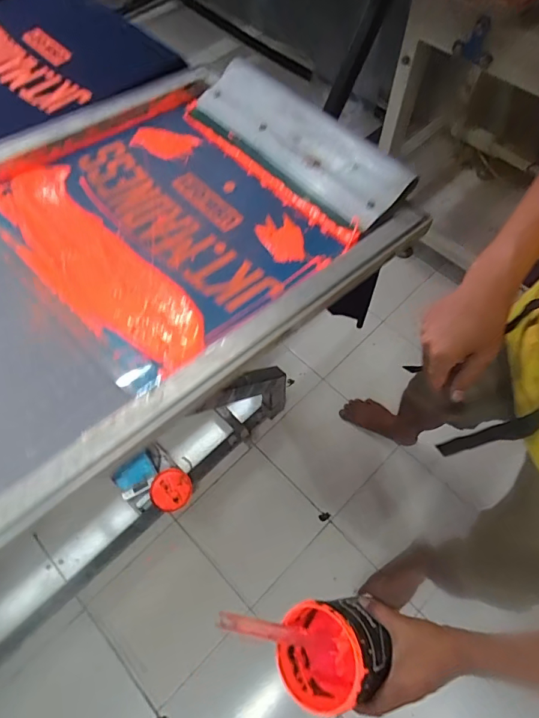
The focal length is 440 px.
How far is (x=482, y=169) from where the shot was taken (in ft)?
5.355

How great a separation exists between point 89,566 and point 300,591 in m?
0.524

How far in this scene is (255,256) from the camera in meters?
0.549

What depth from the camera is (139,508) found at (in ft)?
3.893

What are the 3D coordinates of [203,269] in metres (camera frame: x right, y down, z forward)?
(-0.079, -0.107, 0.534)

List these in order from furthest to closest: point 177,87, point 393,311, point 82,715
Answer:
1. point 393,311
2. point 82,715
3. point 177,87

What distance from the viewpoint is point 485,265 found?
452 millimetres

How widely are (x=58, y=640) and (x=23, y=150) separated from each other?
1061mm

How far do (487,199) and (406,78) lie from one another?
2.633 feet

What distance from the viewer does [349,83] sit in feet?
4.429

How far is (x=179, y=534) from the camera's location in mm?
1162

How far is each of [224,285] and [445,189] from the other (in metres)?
1.399

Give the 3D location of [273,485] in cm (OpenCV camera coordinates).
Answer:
(1.1, 35.3, 123.3)

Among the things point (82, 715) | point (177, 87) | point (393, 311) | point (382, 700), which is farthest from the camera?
point (393, 311)

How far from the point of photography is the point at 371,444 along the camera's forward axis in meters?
1.291

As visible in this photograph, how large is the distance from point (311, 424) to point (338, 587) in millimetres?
438

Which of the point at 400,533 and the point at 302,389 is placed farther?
the point at 302,389

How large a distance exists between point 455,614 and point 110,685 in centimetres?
82.3

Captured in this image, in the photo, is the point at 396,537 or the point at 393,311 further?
the point at 393,311

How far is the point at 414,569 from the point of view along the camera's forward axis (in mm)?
1056

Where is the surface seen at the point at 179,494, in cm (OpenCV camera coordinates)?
(-23.2, 35.2, 114.8)

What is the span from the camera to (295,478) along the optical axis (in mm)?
1247

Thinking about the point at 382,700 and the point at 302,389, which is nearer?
the point at 382,700
